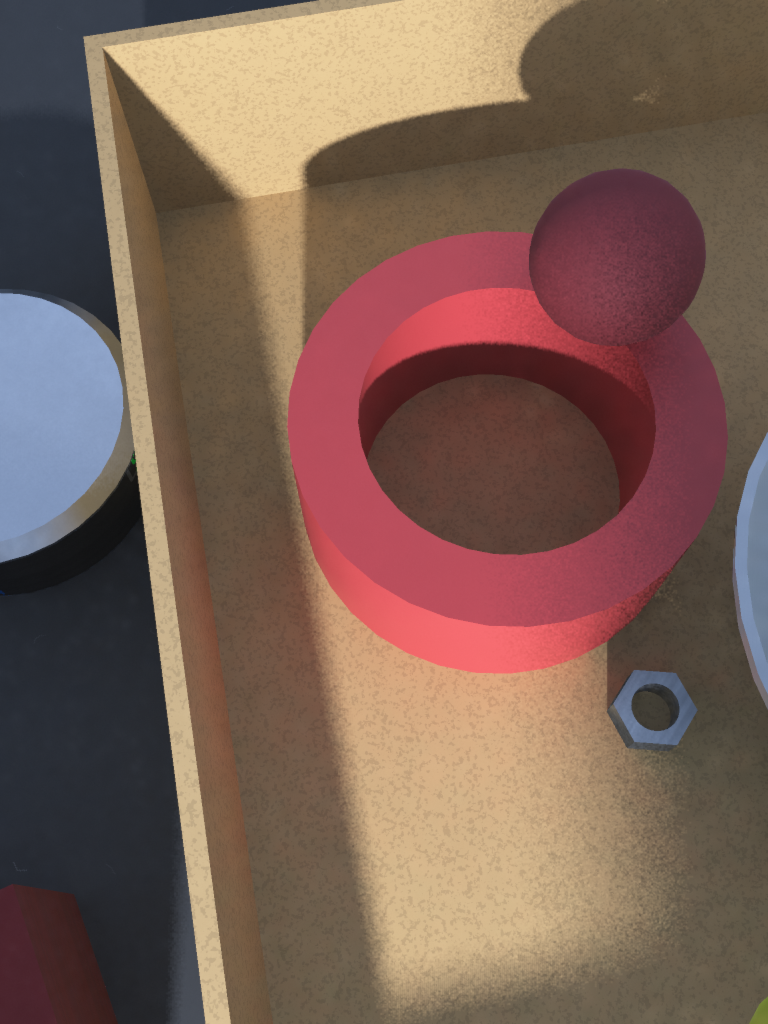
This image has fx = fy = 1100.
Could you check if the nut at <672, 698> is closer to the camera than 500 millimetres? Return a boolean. True
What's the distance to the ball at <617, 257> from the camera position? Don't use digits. Two hundred fifty-three millimetres
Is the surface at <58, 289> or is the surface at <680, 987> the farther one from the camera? The surface at <58, 289>
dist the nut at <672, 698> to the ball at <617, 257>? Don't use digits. One hundred nineteen millimetres
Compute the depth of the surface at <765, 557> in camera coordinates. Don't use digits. Two hundred eighty-six millimetres
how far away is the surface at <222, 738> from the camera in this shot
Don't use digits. Two hundred seventy-eight millimetres
